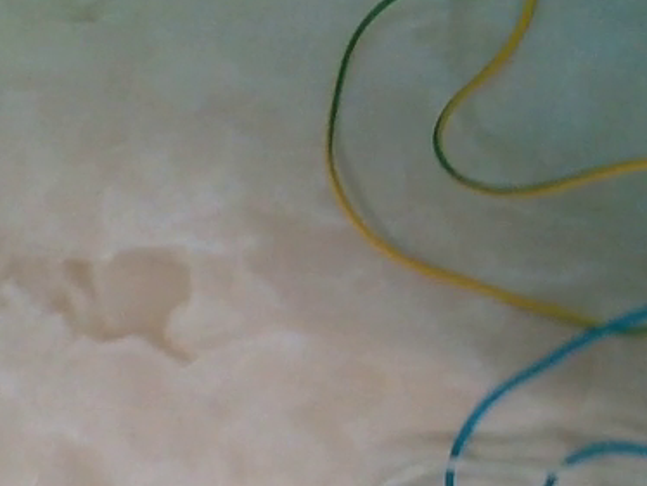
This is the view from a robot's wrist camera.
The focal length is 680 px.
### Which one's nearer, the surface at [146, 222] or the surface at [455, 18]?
The surface at [455, 18].

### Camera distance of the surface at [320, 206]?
16.2 centimetres.

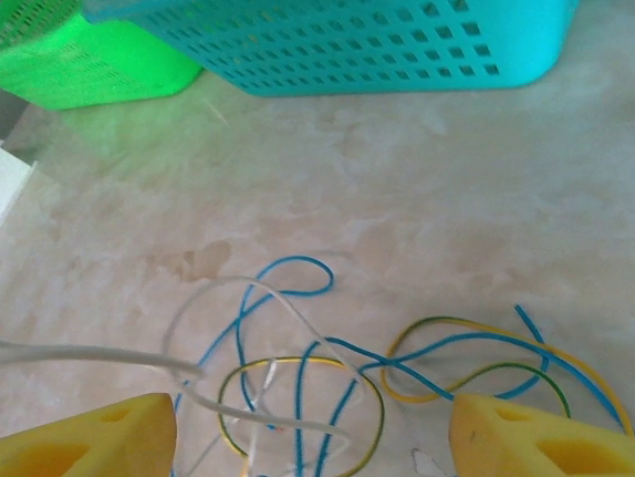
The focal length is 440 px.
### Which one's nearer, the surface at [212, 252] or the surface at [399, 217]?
The surface at [399, 217].

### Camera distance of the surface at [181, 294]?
24.7 centimetres.

